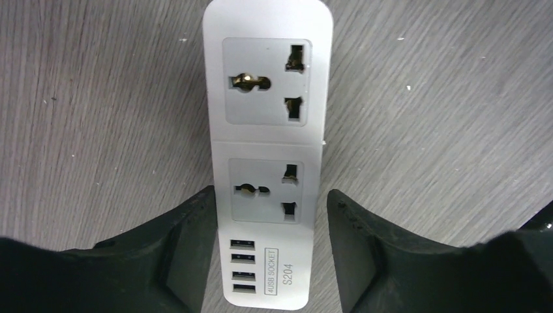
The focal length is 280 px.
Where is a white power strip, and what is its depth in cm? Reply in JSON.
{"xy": [267, 36], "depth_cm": 10.4}
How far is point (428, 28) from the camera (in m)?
0.126
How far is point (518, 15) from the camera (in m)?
0.122
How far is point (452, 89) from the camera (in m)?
0.136
